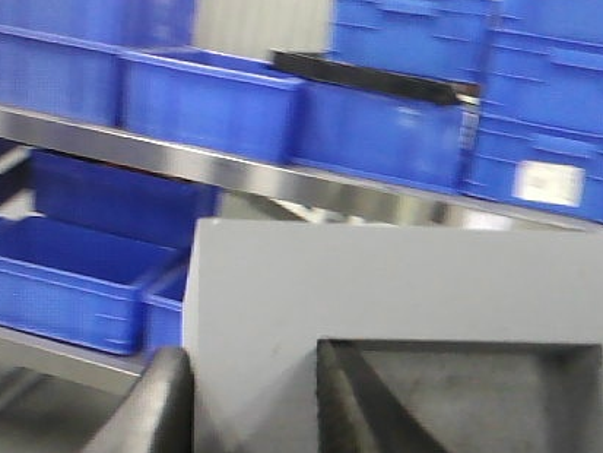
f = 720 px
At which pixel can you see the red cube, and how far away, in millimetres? I don't see a red cube.
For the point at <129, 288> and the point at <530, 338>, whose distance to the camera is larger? Ranking the point at <129, 288> and the point at <530, 338> by depth, the farther comes out as the point at <129, 288>.
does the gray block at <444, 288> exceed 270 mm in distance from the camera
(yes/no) no
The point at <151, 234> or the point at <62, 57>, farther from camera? As for the point at <151, 234> and the point at <62, 57>, the farther away is the point at <151, 234>.
